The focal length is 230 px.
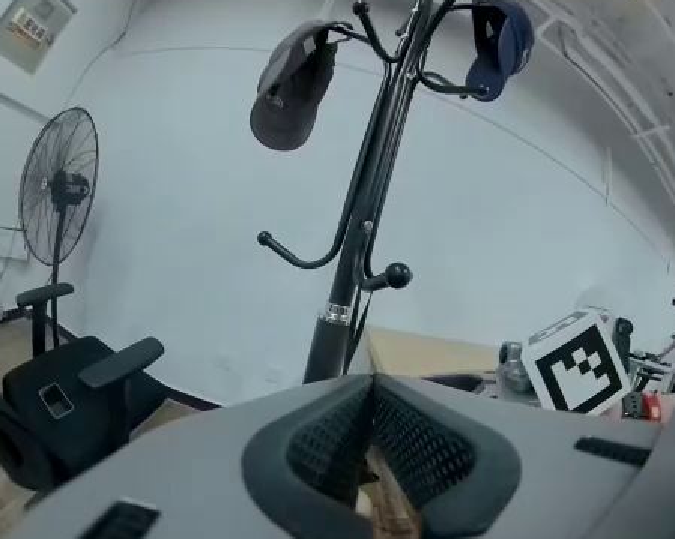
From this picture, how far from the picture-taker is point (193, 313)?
1.157 metres

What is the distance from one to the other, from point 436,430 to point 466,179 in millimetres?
1504

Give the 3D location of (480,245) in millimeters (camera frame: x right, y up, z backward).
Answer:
(857, 145, -1207)

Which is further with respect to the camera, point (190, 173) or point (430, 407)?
point (190, 173)

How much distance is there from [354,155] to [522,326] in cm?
154.3

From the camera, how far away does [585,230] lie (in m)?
1.225

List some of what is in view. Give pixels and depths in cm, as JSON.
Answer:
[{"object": "coat stand", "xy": [364, 207], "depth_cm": 29.1}]

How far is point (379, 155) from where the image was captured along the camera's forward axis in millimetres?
289

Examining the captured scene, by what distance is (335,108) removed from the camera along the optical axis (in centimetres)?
116.5

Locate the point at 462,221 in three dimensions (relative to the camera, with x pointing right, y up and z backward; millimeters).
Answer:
(732, 287, -1205)

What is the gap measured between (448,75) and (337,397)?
1.975m

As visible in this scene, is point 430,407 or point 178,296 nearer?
point 430,407

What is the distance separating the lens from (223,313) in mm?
1159

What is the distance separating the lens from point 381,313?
1187 millimetres

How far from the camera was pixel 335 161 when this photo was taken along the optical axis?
1.163m

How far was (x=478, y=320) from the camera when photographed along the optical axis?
1206 millimetres

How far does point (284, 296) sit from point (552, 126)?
2.474 m

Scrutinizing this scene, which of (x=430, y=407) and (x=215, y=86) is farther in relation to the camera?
(x=215, y=86)
